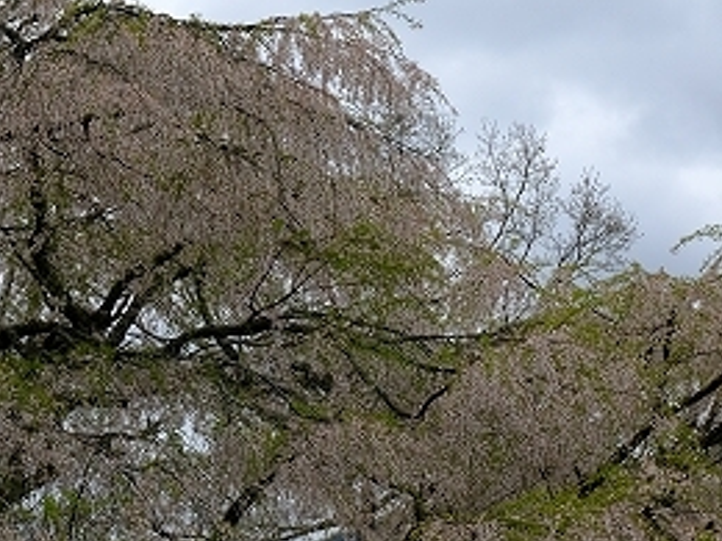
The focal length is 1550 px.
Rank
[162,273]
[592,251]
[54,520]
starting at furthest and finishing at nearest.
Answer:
[592,251] → [162,273] → [54,520]

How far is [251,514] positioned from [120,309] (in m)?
2.07

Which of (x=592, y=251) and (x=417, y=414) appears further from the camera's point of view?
(x=592, y=251)

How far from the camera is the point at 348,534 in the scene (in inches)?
432

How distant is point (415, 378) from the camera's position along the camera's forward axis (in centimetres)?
1147

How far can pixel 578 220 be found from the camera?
25.9m

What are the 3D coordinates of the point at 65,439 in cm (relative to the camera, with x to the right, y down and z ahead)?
(-182, 104, 950)

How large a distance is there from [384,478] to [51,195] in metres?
3.10

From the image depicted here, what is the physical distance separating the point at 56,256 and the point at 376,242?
2.45m

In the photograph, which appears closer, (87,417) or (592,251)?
(87,417)

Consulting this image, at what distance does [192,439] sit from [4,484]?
4.98 feet

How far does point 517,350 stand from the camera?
34.4ft

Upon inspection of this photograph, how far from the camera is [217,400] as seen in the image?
439 inches

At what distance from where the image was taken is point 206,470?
415 inches

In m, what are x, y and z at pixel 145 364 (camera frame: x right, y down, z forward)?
(-1.52, 0.67, 10.92)

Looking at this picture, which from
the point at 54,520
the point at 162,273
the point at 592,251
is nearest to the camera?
the point at 54,520

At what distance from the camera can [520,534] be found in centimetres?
924

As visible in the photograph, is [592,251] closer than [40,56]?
No

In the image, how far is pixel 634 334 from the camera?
38.1ft

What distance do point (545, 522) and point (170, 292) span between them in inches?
150

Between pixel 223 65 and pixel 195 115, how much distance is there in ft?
1.23

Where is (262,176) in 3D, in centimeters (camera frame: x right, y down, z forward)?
(-67, -64, 1061)

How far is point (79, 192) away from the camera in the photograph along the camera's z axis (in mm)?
11012
